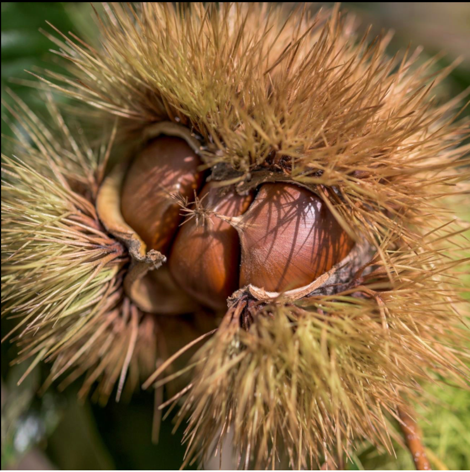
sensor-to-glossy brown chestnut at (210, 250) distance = 127 millimetres
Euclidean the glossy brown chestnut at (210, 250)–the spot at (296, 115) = 31 millimetres
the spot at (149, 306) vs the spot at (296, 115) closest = the spot at (296, 115)
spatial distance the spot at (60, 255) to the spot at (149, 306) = 24 millimetres
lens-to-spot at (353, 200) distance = 125 millimetres
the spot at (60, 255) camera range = 130 millimetres
